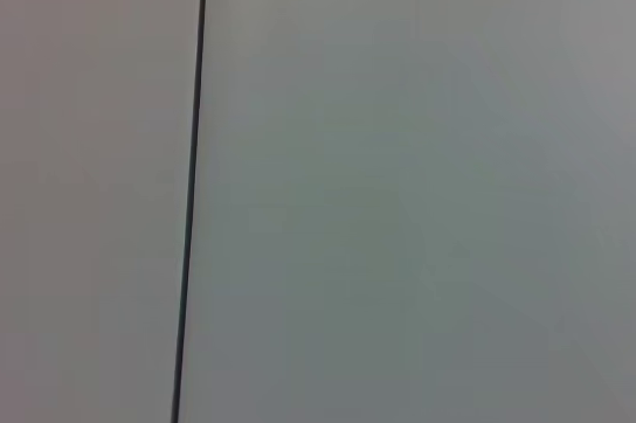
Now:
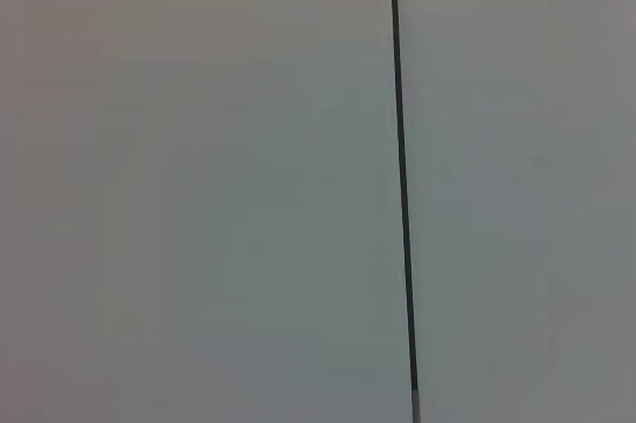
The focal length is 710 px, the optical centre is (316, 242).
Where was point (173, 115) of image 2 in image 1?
out of view
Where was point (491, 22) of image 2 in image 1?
[288, 291]
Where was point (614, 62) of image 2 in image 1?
[410, 346]
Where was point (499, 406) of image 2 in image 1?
out of view
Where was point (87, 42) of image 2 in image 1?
out of view
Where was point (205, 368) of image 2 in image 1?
out of view
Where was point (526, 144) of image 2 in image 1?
out of view
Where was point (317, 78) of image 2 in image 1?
[88, 332]
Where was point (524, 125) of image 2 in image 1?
[315, 405]
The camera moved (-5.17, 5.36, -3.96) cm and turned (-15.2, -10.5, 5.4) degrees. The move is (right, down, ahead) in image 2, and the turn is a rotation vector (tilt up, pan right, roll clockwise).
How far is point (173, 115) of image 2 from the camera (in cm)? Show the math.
Match in image 1: out of view, so can't triangulate
Depth by eye ≈ 45.7 cm
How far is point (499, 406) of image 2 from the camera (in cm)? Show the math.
Match in image 1: out of view, so can't triangulate
Depth by eye ≈ 45.6 cm
